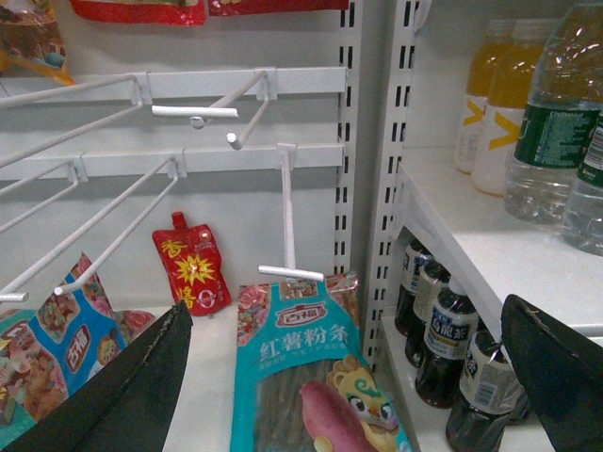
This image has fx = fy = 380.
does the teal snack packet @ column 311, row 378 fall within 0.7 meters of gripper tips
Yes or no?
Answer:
yes
